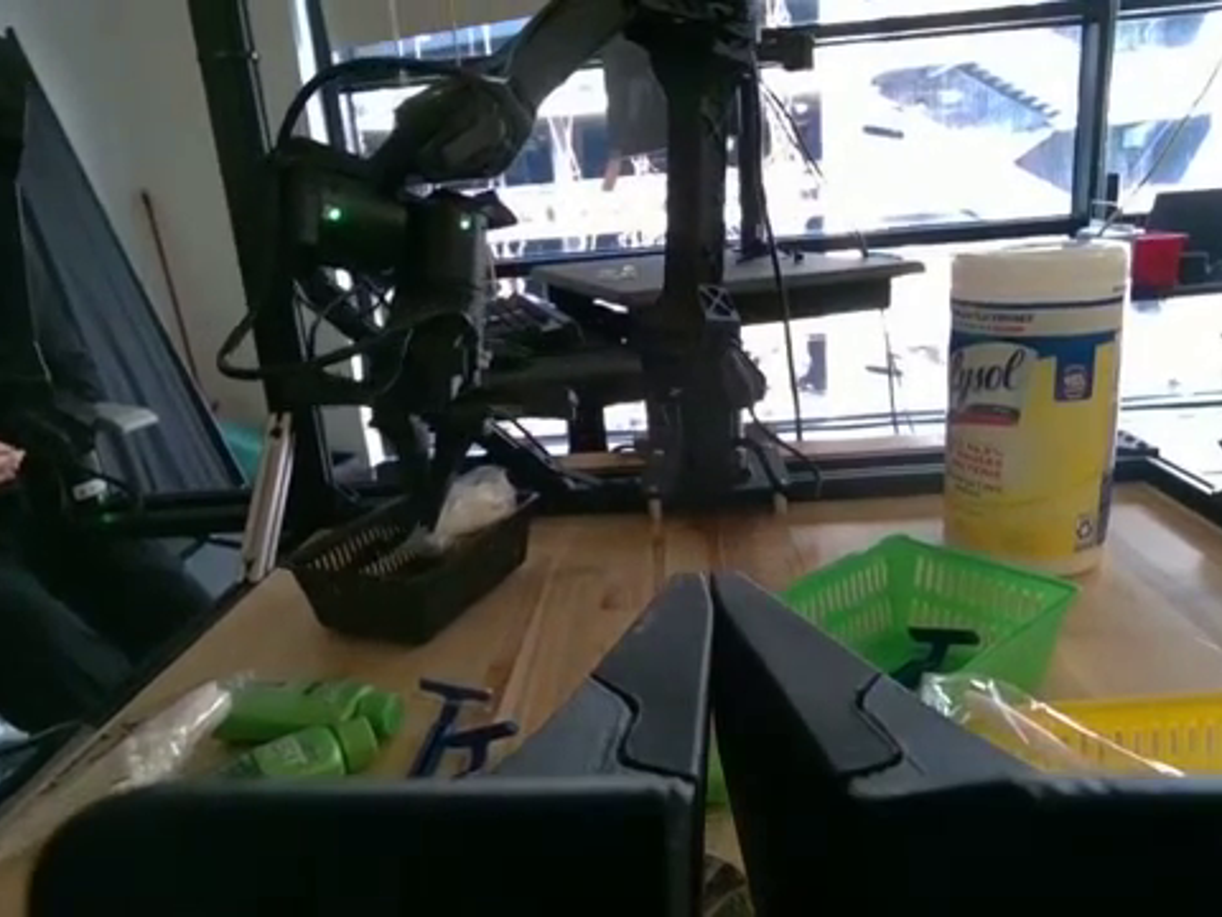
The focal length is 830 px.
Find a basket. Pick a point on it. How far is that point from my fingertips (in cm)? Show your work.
Where the fingertips would meet: at (719, 600), depth ≈ 10.9 cm
Basket: at (910, 584), depth ≈ 49.0 cm
Forward = object depth − fingertip depth = 49.0 − 10.9 = 38.1 cm
Right of the fingertips ≈ 15.0 cm
Down from the fingertips ≈ 5.6 cm
Total distance = √(forward² + right² + down²) = √(38.1² + 15.0² + 5.6²) = 41.3 cm
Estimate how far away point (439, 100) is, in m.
0.498
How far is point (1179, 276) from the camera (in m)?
2.191
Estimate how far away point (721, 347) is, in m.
0.680
